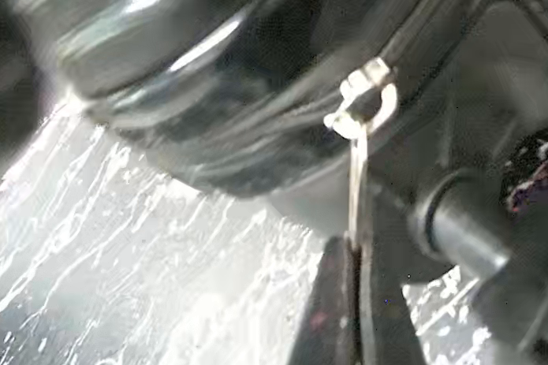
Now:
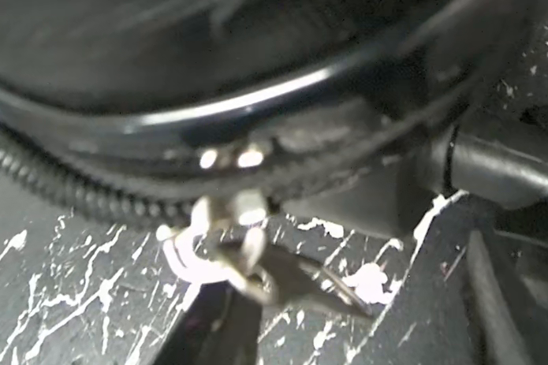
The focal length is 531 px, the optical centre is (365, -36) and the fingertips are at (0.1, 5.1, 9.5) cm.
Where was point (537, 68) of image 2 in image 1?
out of view
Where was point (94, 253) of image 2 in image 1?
[308, 233]
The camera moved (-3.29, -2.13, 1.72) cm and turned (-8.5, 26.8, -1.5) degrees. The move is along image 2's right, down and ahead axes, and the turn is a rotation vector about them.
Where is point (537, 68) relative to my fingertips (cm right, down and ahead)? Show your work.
Match in image 1: out of view, so can't triangulate
Depth by eye: about 17.3 cm
Right of the camera: about 5.6 cm
Down from the camera: about 3.2 cm
From the fingertips = (right, down, depth) - fingertips = (5.6, 3.2, 17.3) - (0.1, 5.1, 9.5) = (5.5, -1.9, 7.8) cm
Between the fingers? no
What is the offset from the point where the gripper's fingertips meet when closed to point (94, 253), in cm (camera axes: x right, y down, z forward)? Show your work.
Match in image 1: (308, 233)
Lens distortion: small
Corrected for the turn = (308, 233) rotated by (8.5, -26.8, 1.5) degrees = (28, 172)
Shift in y = 172 - 253 = -81 px
Pixels from centre = 172 - (-36) = 208 px
Depth = (focal length * move down - pixels from centre * move ahead) / shift = (531 * (-2.13) - 208 * 1.72) / (-81) = (-1131.03 - 357.76) / (-81) = -1488.79 / (-81) = 18.4 cm
Right of the camera: about -9.4 cm
Down from the camera: about 9.3 cm
From the fingertips = (right, down, depth) - fingertips = (-9.4, 9.3, 18.4) - (0.1, 5.1, 9.5) = (-9.5, 4.2, 8.9) cm
Between the fingers? no
